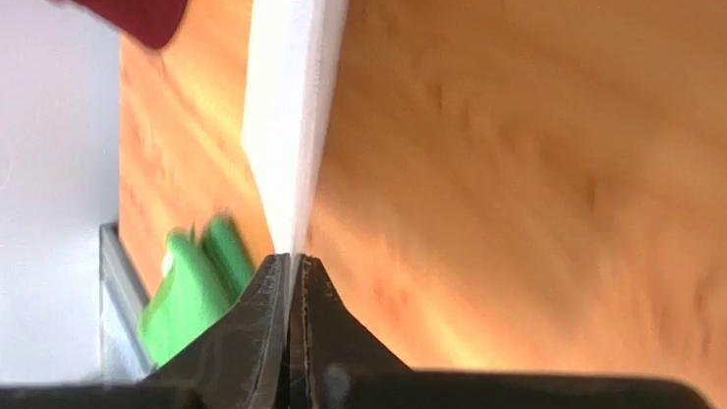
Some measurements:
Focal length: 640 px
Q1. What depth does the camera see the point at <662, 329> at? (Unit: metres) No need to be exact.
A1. Roughly 0.19 metres.

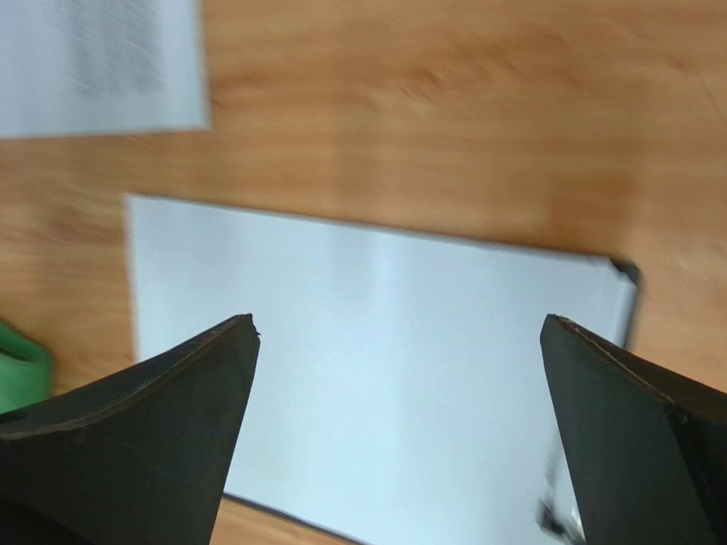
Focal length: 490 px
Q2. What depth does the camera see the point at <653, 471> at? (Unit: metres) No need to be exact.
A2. Roughly 0.07 metres.

